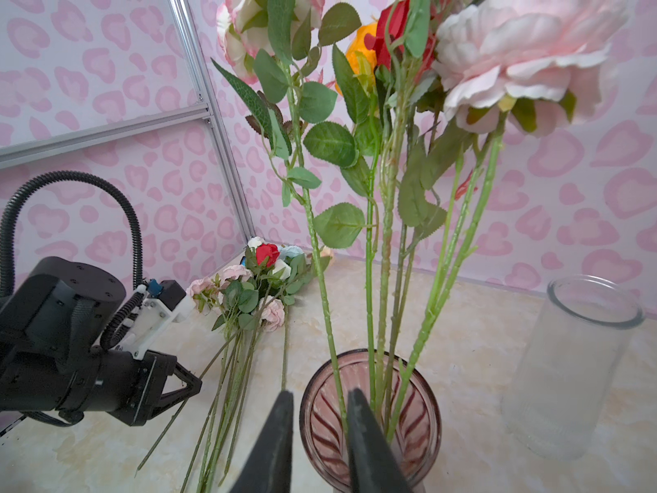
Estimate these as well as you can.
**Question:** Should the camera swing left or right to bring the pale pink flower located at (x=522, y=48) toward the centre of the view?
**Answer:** right

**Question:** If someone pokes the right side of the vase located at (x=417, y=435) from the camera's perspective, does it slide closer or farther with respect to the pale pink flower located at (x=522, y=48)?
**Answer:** farther

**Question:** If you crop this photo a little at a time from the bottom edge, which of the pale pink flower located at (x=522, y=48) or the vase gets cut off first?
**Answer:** the vase

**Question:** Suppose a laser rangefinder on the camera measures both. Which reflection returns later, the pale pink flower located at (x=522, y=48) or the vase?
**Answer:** the vase

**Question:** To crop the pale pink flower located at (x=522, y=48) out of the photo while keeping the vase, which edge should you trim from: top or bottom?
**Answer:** top

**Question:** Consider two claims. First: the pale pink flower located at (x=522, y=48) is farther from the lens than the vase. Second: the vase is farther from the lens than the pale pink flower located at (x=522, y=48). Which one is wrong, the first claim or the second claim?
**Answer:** the first claim

